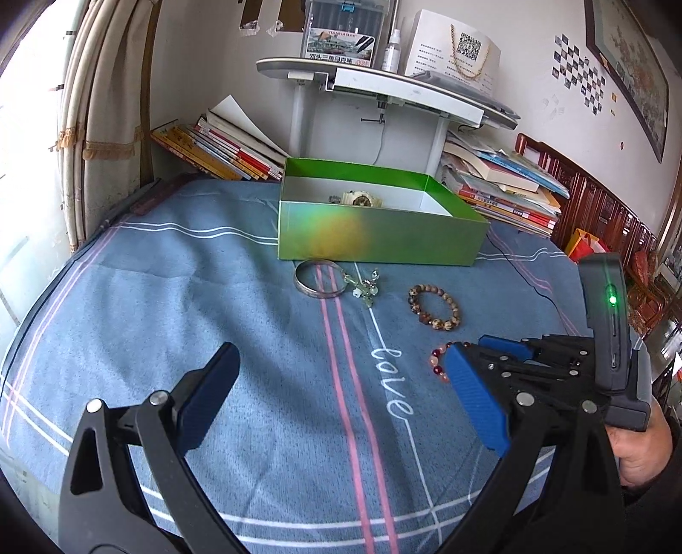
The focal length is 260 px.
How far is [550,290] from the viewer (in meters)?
0.329

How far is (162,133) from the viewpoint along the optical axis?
0.384 meters

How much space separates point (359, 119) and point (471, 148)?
0.283 m

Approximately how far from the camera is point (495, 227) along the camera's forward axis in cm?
49.1

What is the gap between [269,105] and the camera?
52.0cm

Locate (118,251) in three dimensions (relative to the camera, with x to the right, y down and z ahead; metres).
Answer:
(-0.295, -0.025, 0.255)

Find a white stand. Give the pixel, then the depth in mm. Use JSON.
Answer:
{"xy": [383, 85], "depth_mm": 298}

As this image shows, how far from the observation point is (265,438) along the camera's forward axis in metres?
0.138

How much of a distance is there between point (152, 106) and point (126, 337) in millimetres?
450

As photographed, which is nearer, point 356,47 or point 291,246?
point 291,246

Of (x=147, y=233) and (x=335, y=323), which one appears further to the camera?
(x=147, y=233)

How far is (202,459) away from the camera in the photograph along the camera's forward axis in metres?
0.116

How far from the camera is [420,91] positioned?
0.998 ft

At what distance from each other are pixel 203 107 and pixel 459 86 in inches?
22.35

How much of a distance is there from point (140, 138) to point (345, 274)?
0.425 meters

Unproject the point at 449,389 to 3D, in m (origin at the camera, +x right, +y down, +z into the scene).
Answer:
(0.090, 0.098, 0.188)

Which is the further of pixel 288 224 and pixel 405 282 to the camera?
pixel 405 282

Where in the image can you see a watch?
(360, 199)

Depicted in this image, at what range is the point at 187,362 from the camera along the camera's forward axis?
0.558ft
